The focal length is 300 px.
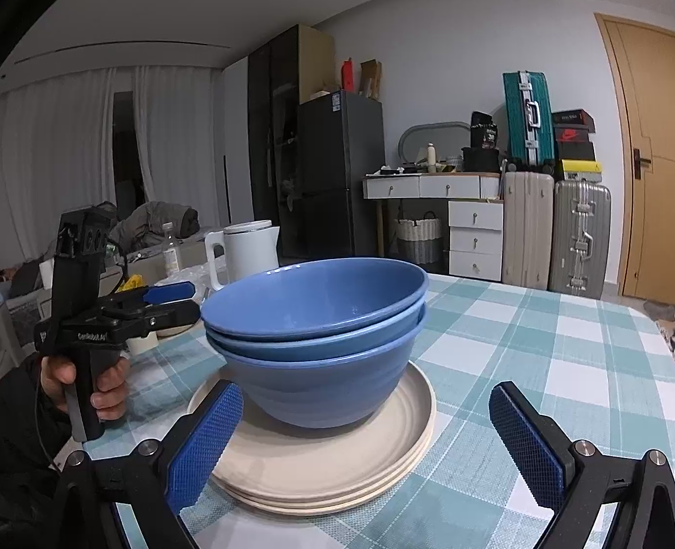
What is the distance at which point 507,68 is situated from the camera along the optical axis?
179.5cm

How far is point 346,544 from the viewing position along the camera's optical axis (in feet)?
0.46

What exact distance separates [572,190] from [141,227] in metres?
2.82

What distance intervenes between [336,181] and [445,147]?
98.0cm

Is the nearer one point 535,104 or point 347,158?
point 535,104

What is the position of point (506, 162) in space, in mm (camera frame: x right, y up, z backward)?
(1105, 773, -1679)

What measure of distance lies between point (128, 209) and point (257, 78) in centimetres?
213.5

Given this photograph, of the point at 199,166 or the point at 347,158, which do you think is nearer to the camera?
the point at 347,158

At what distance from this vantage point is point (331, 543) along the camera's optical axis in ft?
0.46

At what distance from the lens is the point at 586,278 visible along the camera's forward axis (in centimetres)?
140.5

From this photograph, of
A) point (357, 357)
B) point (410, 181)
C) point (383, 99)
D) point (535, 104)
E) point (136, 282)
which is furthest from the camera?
point (383, 99)

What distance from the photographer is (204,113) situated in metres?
3.28

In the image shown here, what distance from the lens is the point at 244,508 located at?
0.562 feet

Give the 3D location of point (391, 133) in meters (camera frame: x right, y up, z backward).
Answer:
(0.494, 1.388, -2.692)

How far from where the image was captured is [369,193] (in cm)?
235.2

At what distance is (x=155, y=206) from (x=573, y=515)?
2.35 meters

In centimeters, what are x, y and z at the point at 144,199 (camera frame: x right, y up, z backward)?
(-235.7, 94.0, -301.5)

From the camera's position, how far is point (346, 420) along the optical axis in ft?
0.69

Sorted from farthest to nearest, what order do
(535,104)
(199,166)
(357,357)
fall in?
(199,166)
(535,104)
(357,357)

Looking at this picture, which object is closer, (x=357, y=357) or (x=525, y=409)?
(x=525, y=409)

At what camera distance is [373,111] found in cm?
253.8

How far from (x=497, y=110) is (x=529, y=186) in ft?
3.05

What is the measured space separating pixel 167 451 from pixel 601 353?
485 millimetres
